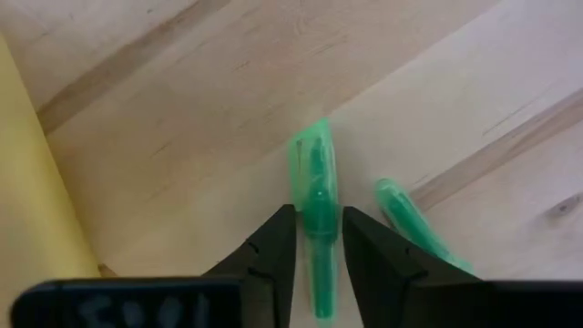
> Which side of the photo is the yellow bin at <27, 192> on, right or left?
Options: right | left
left
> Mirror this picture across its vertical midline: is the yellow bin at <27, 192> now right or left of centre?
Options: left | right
right
